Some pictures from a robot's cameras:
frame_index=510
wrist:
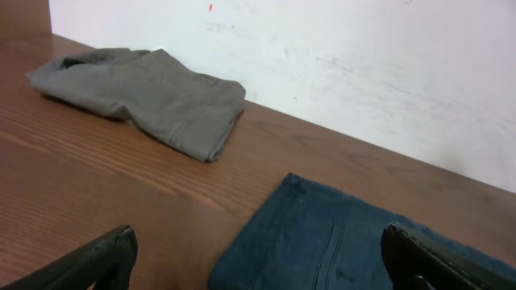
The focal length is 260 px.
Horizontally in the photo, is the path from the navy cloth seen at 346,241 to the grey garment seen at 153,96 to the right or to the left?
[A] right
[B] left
[B] left
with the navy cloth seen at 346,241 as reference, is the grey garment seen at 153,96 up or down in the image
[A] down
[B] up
[B] up
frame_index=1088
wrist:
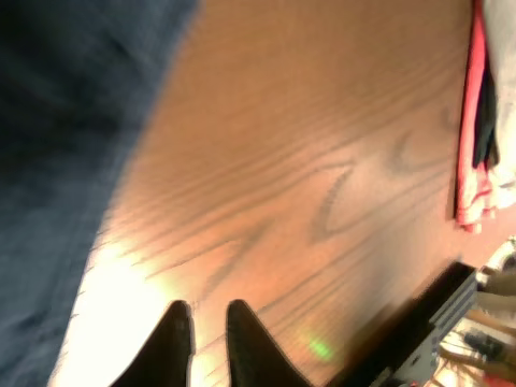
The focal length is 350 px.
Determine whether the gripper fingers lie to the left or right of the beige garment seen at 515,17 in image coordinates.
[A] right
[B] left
[B] left
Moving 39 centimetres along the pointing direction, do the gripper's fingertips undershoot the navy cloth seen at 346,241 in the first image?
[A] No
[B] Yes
[A] No
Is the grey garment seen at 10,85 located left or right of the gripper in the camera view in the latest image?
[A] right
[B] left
[B] left
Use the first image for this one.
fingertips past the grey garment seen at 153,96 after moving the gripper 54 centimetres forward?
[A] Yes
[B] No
[A] Yes
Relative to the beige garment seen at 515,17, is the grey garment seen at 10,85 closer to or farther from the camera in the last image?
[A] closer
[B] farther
[A] closer
